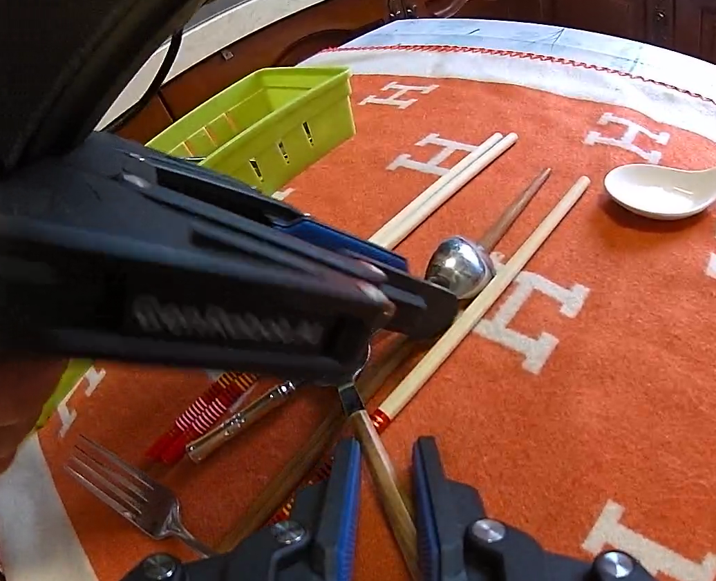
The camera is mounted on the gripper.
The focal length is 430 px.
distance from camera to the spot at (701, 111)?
21 centimeters
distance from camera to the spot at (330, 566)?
7 centimeters
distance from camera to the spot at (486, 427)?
12 centimeters
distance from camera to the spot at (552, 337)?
14 centimeters
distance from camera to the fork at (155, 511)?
13 centimeters
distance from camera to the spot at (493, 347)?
14 centimeters
